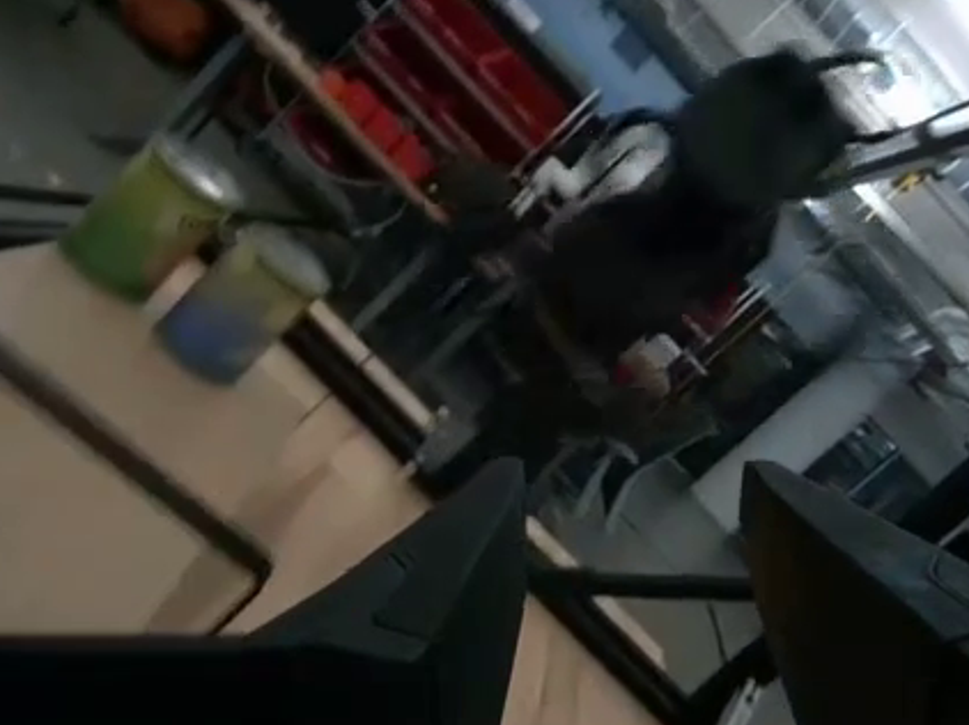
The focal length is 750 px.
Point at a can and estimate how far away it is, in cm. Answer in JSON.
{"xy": [171, 200], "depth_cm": 47.9}
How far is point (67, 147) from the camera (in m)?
2.416
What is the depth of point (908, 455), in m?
4.442
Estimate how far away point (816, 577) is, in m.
0.081
